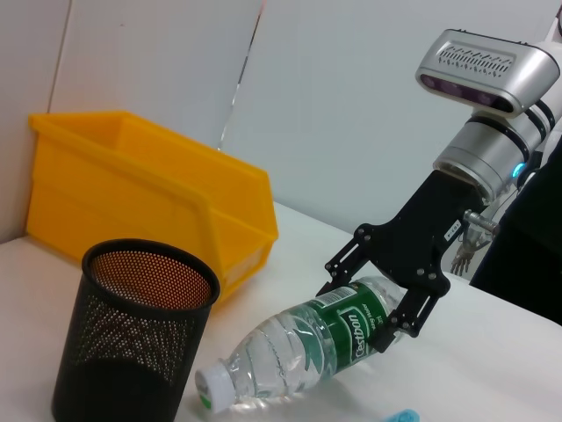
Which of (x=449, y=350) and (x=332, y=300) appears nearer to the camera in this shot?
(x=332, y=300)

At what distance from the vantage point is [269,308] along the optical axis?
54.4 centimetres

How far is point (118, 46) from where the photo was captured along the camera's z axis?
542 millimetres

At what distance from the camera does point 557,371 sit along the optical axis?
626mm

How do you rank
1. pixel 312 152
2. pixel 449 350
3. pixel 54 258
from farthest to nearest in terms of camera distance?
pixel 312 152
pixel 449 350
pixel 54 258

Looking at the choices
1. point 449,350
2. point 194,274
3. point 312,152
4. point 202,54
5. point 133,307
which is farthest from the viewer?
point 312,152

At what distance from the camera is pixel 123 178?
0.457 metres

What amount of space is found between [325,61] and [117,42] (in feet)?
1.186

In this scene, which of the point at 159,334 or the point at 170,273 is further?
the point at 170,273

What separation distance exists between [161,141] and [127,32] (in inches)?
4.53

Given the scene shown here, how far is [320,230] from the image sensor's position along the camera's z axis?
2.657 ft

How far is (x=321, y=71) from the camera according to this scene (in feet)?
2.668

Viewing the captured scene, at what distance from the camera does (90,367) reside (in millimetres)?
309

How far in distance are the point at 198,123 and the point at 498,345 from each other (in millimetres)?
495

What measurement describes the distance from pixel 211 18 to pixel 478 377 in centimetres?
52.5

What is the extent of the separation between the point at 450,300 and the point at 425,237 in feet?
1.160

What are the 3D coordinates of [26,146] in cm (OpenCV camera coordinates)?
(-22.1, -6.0, 48.1)

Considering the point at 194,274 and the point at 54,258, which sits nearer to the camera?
the point at 194,274

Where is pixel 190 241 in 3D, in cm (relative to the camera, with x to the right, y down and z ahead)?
(-7.1, 2.4, 44.9)

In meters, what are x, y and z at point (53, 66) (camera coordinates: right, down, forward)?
(-0.194, -0.129, 0.473)

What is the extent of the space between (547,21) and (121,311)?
2.280ft

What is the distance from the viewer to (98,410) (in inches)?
12.34

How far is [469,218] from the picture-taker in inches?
15.89
